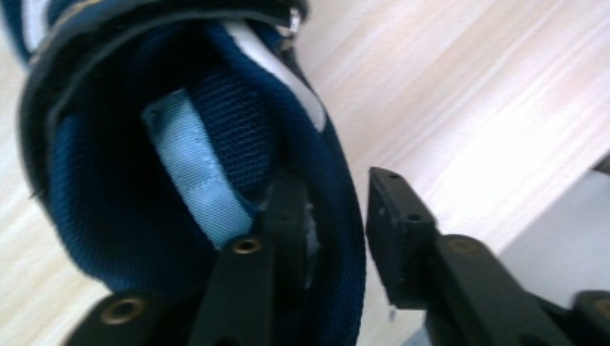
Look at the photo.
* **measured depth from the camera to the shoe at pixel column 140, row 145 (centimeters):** 10.7
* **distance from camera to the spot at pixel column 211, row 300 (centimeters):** 5.6
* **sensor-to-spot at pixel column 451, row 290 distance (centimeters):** 6.2
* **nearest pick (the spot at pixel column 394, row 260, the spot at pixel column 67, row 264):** spot at pixel column 394, row 260
